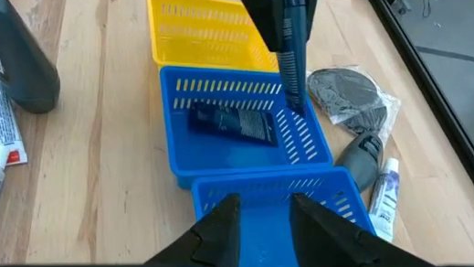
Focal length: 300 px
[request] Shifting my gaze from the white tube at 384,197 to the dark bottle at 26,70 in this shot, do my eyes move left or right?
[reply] left
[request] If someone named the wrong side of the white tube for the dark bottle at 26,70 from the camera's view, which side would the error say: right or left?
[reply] right
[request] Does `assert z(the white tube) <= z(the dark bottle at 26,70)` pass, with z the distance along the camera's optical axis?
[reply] no
